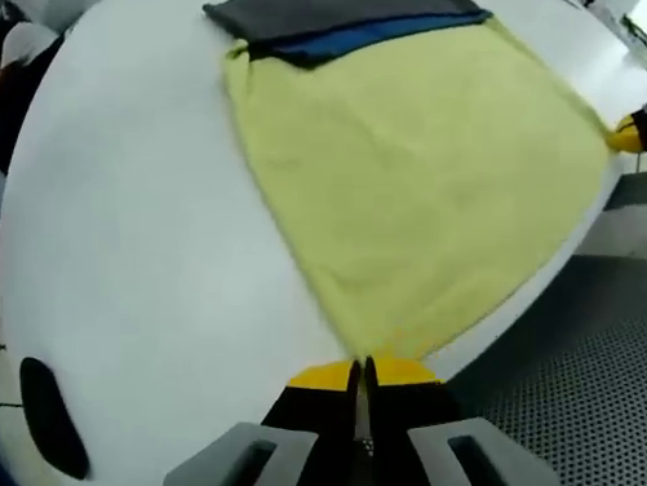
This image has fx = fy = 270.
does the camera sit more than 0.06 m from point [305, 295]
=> Yep.
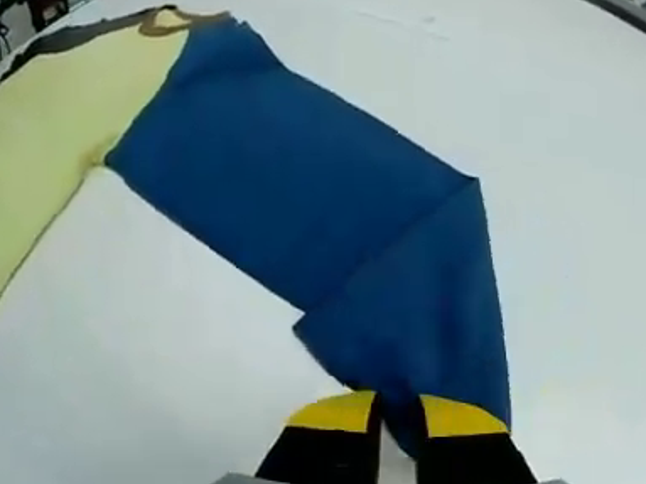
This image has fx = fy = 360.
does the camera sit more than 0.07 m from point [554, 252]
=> Yep.
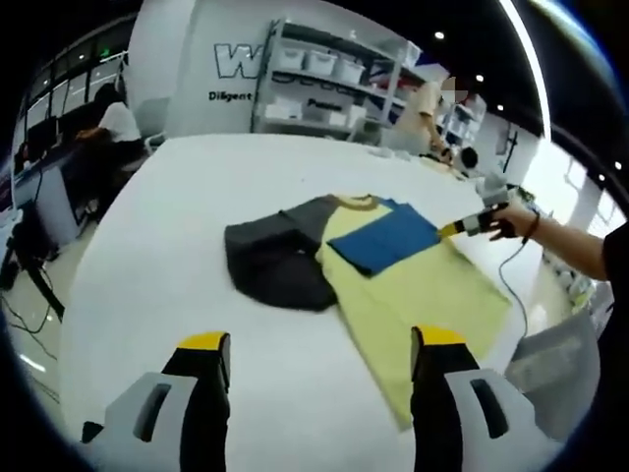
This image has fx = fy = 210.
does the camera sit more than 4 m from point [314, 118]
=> Nope.
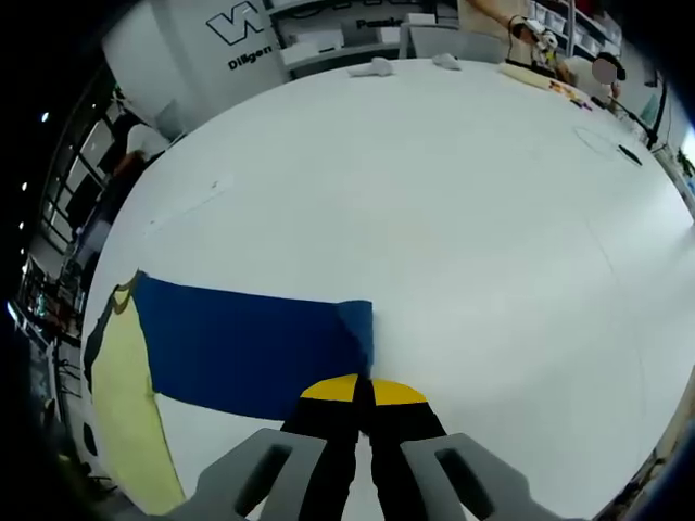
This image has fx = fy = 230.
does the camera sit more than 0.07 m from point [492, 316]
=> Yep.
